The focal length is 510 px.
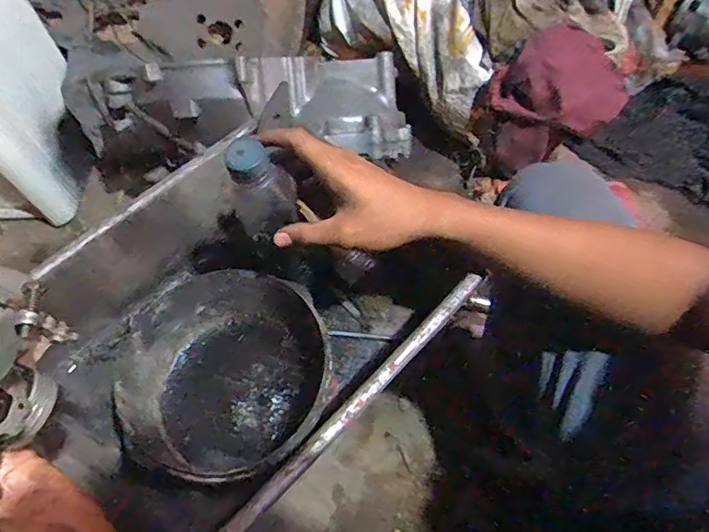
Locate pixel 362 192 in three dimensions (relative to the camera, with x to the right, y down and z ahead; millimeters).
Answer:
(6, -60, 413)

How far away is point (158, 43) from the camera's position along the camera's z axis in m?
1.043

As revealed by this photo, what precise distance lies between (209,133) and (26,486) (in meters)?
0.592

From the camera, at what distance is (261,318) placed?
0.559 m

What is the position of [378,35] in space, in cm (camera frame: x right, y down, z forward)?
(5.0, -48.0, 104.3)

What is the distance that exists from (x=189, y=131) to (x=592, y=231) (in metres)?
0.588

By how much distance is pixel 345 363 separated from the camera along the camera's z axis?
541mm

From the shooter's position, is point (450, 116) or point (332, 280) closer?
point (332, 280)

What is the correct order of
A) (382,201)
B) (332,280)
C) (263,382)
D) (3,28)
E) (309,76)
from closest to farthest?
1. (382,201)
2. (263,382)
3. (332,280)
4. (309,76)
5. (3,28)

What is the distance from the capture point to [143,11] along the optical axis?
100.4 cm

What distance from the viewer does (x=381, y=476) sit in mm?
830

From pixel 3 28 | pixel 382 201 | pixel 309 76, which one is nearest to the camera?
pixel 382 201

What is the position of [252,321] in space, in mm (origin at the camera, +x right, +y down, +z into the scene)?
(-113, 61, 557)

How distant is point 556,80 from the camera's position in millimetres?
905

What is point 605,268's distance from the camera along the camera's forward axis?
42.0 centimetres

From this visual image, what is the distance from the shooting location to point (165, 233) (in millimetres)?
564

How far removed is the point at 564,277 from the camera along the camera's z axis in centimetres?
42.5

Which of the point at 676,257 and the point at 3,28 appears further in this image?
the point at 3,28

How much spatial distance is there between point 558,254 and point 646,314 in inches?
3.24

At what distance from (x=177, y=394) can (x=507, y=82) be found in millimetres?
769

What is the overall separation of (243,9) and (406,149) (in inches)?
23.61

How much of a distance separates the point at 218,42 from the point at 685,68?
1084 millimetres

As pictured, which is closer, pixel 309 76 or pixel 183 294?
pixel 183 294
